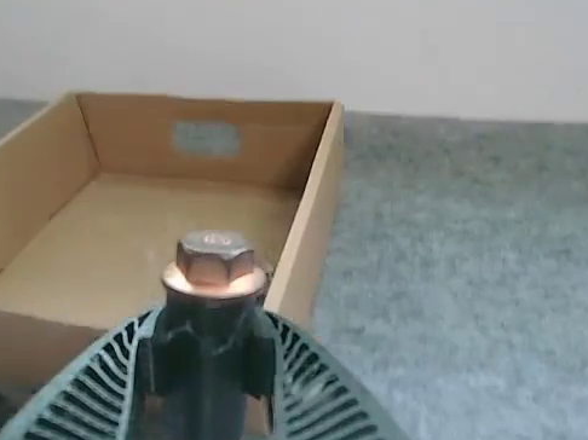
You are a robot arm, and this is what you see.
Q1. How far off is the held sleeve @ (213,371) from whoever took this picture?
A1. about 10.9 cm

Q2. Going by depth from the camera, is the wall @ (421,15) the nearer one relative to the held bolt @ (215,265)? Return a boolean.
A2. false

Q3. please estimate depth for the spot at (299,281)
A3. about 22.7 cm

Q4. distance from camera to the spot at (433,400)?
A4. about 23.8 cm

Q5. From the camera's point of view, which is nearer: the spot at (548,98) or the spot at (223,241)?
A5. the spot at (223,241)

